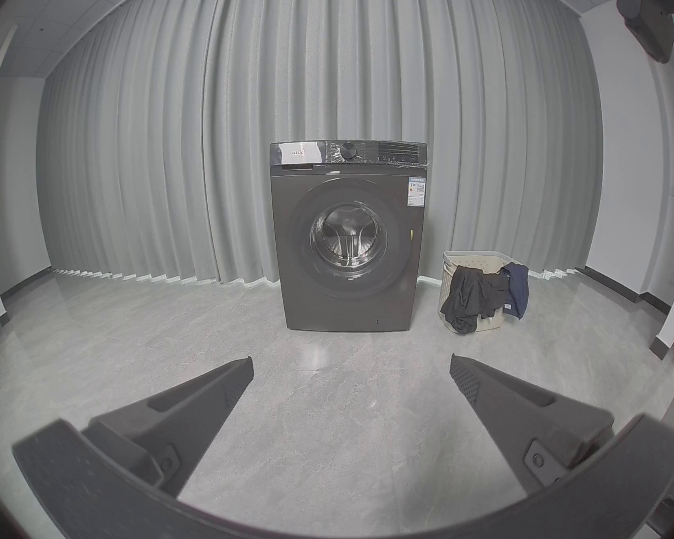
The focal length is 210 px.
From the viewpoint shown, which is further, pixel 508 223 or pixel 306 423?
pixel 508 223

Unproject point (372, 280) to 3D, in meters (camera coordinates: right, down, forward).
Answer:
(0.141, 0.044, 0.851)

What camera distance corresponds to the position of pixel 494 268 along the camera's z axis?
102.9cm

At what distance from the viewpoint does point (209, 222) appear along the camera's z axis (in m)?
1.307

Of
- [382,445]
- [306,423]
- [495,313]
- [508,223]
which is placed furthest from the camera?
[508,223]

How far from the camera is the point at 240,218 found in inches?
52.30

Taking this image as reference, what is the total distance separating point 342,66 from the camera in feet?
3.175

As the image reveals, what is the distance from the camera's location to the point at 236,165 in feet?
3.929

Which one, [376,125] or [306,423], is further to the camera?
[376,125]

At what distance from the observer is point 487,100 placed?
991 millimetres

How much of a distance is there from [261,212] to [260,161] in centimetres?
32.6

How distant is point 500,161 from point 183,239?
236.7 centimetres

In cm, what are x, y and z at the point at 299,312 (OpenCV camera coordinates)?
(-17.3, 19.8, 97.5)

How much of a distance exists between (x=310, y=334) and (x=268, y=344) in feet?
0.683

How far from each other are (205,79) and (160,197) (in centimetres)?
89.8

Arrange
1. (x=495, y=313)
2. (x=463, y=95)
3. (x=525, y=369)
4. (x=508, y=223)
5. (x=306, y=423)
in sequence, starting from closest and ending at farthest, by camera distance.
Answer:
(x=306, y=423), (x=525, y=369), (x=495, y=313), (x=463, y=95), (x=508, y=223)

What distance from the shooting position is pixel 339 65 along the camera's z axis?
0.974m

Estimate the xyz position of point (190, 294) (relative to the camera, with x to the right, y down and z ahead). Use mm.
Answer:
(-1051, 190, 1353)

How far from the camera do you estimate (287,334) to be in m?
1.011

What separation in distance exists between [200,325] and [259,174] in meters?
0.951

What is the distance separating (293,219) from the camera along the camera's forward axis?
0.780m

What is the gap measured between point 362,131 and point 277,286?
115.8 cm

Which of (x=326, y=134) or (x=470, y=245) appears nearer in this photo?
(x=326, y=134)
